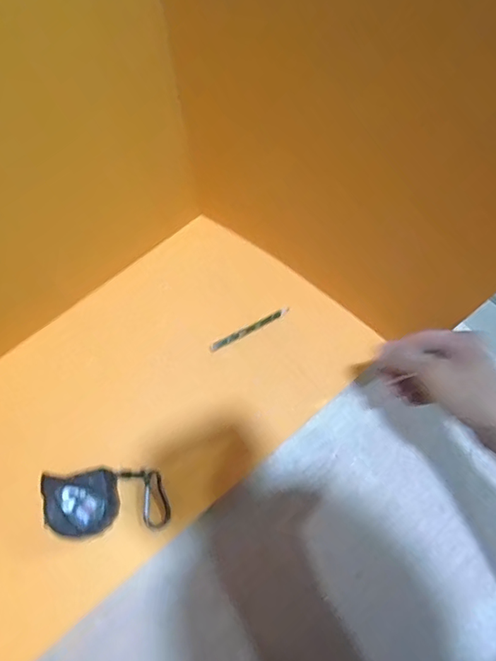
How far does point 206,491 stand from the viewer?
0.553m

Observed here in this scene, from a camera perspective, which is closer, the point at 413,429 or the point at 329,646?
the point at 329,646

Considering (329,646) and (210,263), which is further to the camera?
(210,263)

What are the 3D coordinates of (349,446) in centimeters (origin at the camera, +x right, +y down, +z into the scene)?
(11.8, 13.4, 57.1)

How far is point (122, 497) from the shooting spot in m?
0.532

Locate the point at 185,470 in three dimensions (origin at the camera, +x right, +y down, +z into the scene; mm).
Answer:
(-70, 157, 556)

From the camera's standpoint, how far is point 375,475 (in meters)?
0.560

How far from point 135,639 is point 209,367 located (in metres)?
0.293

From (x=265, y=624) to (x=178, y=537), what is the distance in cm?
12.6

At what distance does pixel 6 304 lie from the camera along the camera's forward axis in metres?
0.536

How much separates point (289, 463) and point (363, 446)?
87 millimetres

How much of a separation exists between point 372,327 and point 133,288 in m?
0.289

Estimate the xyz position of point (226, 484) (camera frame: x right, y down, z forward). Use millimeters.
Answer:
(-24, 173, 556)

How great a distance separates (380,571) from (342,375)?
21.3 cm

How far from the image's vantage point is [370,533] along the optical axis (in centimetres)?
54.1

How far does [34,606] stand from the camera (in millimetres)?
520

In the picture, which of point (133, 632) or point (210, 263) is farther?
point (210, 263)

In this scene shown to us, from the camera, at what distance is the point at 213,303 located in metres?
0.603

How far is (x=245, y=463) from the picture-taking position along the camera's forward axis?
1.841ft

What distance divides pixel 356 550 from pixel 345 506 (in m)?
0.045

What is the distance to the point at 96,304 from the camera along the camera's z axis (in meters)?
0.586
